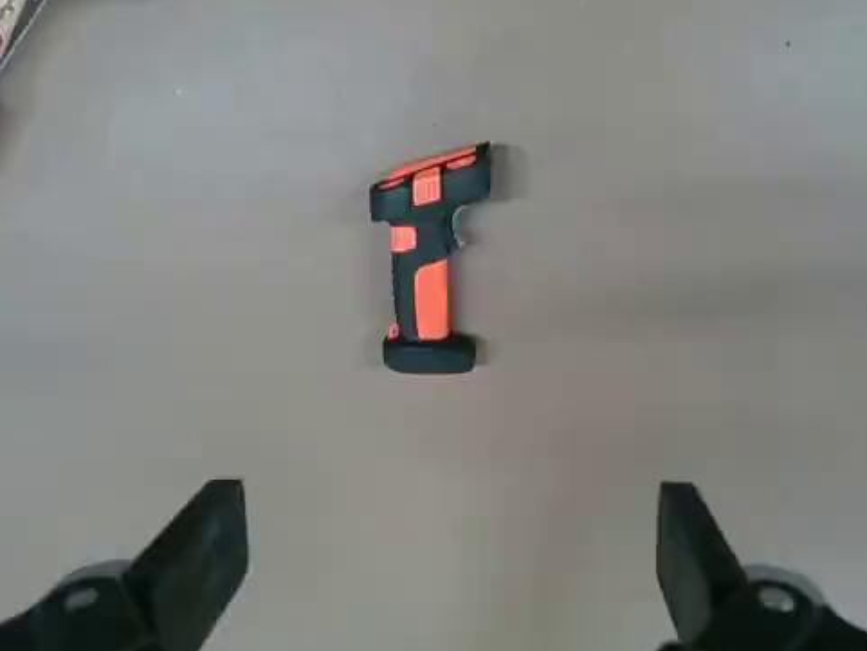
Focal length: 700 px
Looking down the gripper's axis, the fingertips are behind the orange-and-black scanner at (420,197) by 15.7 in.
To point right at the orange-and-black scanner, I need to shift 2.2 in left and 2.1 in up.
